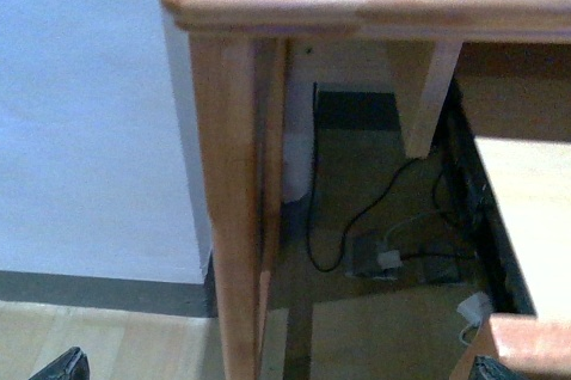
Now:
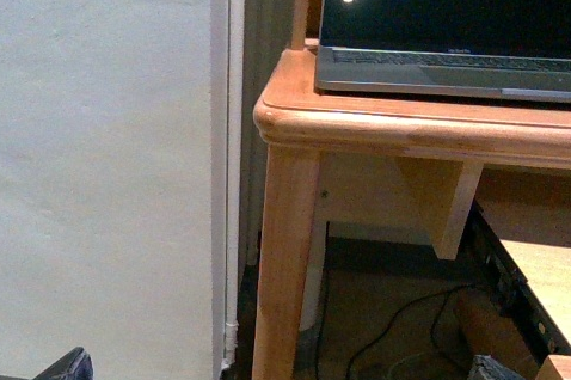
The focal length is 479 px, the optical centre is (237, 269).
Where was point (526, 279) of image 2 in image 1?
[494, 196]
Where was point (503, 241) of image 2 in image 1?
[479, 140]
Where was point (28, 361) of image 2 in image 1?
[18, 256]
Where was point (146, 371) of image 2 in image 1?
[133, 257]
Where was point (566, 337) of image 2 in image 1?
[525, 277]
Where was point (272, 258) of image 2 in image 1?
[215, 166]
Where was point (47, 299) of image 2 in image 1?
[17, 194]
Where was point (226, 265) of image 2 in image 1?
hidden
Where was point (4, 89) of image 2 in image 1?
out of view
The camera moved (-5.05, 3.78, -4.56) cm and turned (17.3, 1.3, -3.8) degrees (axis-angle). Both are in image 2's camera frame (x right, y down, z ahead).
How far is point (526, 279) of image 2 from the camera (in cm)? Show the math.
In image 1: (494, 196)
Lens distortion: small
Without the rotation = (494, 196) rotated by (-17.3, -1.3, 3.8) degrees = (481, 358)
Disparity in y = 358 - 279 = 79 px
Pixels from centre = 358 - 269 = 89 px
Depth = (focal length * move down - pixels from centre * move ahead) / disparity = (479 * 3.78 - 89 * (-4.56)) / 79 = (1810.62 - (-405.84)) / 79 = 2216.46 / 79 = 28.1 cm
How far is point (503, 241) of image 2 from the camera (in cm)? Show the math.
In image 1: (479, 140)
Lens distortion: small
Without the rotation = (479, 140) rotated by (-17.3, -1.3, 3.8) degrees = (462, 303)
Disparity in y = 303 - 241 = 62 px
Pixels from centre = 303 - 269 = 34 px
Depth = (focal length * move down - pixels from centre * move ahead) / disparity = (479 * 3.78 - 34 * (-4.56)) / 62 = (1810.62 - (-155.04)) / 62 = 1965.66 / 62 = 31.7 cm
